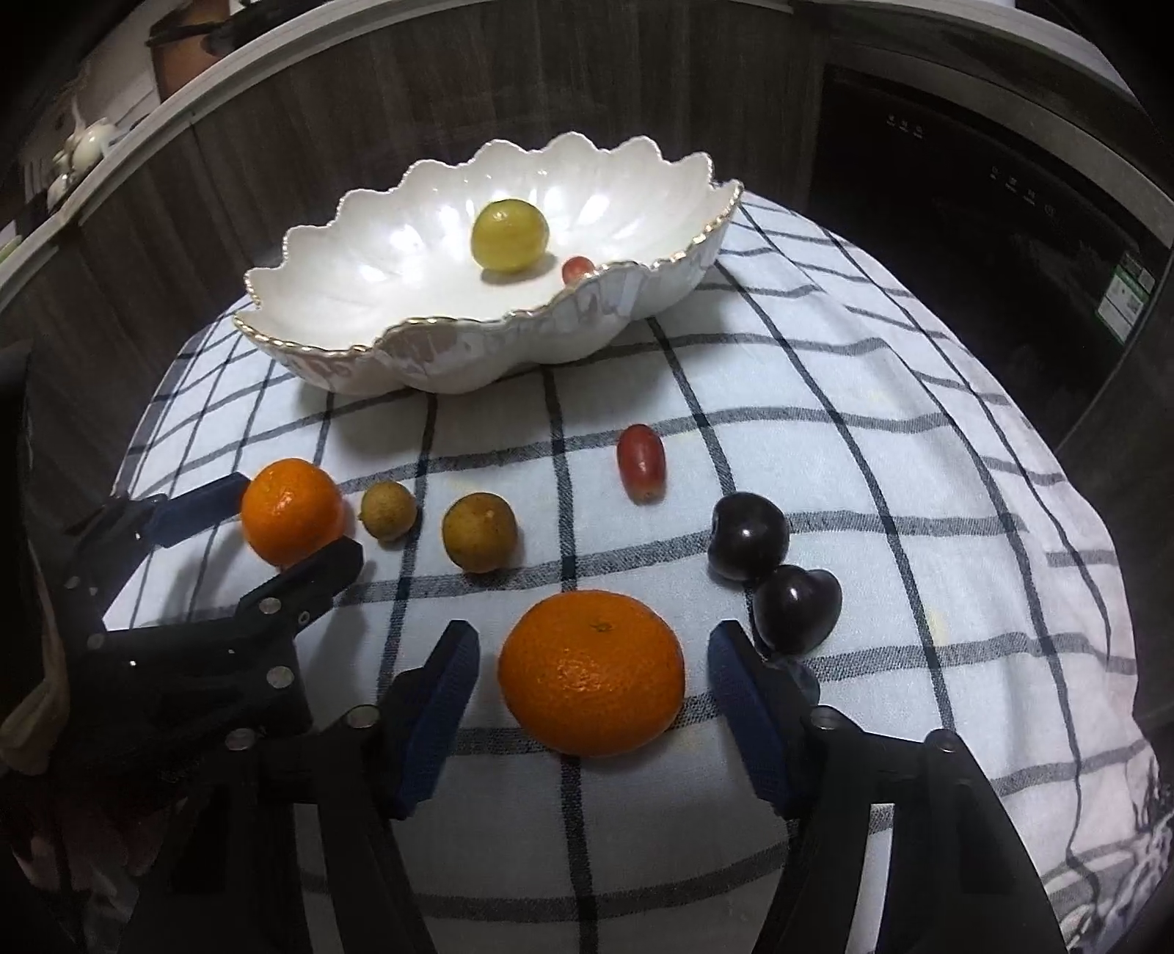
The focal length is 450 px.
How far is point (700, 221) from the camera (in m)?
0.203
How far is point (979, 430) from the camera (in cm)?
15.9
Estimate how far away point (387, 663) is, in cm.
13.3
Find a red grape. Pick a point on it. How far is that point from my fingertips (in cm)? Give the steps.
Where the fingertips would meet: pixel (596, 631), depth ~ 12.9 cm
Red grape: pixel (640, 463), depth ~ 15.6 cm
Ahead = object depth - fingertip depth = 15.6 - 12.9 = 2.7 cm
Right of the fingertips ~ 1.5 cm
Down from the fingertips ~ -5.2 cm
Straight-line distance = sqrt(ahead**2 + right**2 + down**2) = sqrt(2.7**2 + 1.5**2 + (-5.2)**2) = 6.0 cm
